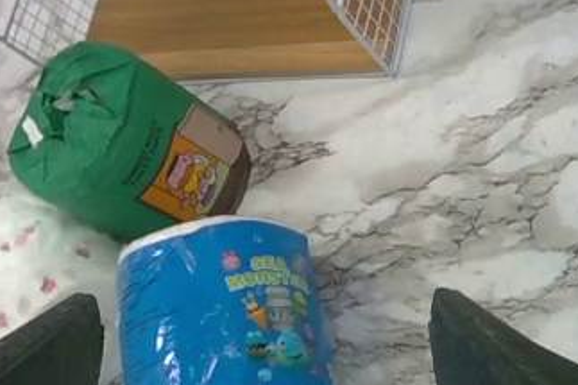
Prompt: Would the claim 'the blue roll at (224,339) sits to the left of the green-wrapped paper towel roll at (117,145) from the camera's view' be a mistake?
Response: Yes.

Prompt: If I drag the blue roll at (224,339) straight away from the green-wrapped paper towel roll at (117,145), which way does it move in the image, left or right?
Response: Right.

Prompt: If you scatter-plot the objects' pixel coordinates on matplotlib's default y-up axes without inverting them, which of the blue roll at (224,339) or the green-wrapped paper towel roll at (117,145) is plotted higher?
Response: The blue roll.

